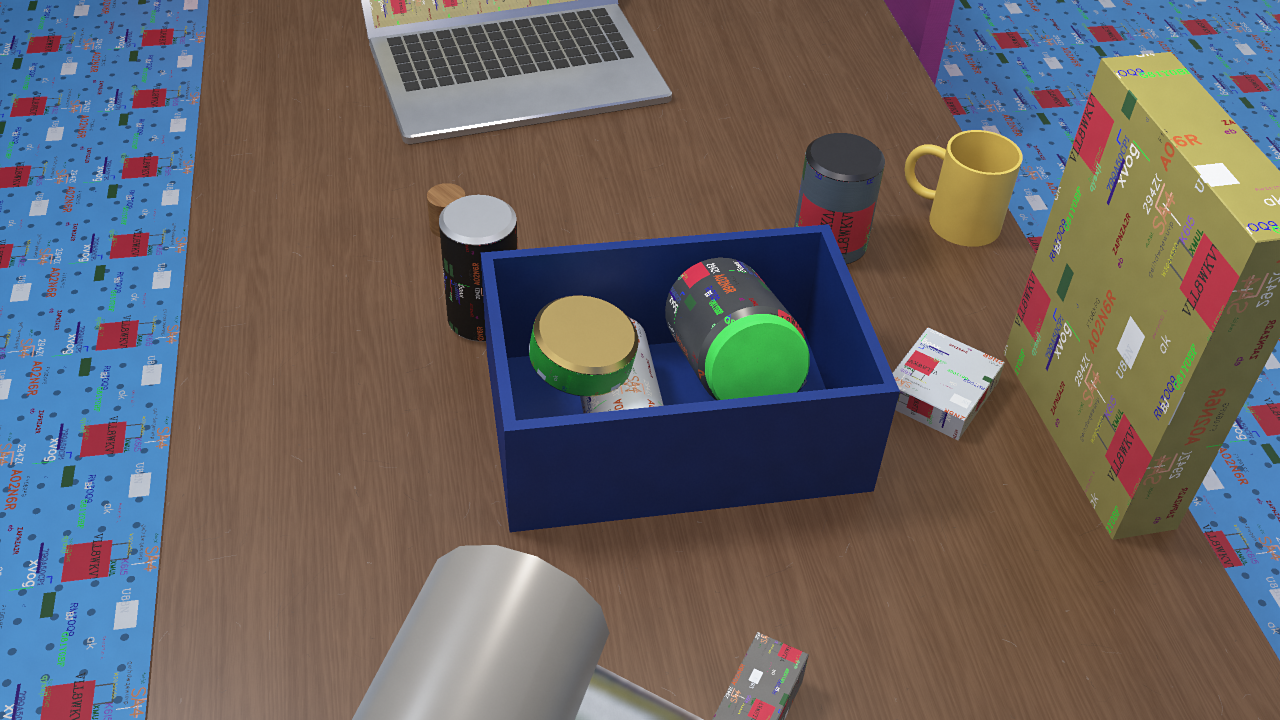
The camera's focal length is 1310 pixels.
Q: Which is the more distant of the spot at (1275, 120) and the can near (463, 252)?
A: spot at (1275, 120)
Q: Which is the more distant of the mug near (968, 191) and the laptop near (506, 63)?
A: laptop
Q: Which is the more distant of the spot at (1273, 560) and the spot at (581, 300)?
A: spot at (1273, 560)
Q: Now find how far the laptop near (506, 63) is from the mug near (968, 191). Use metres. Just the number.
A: 0.544
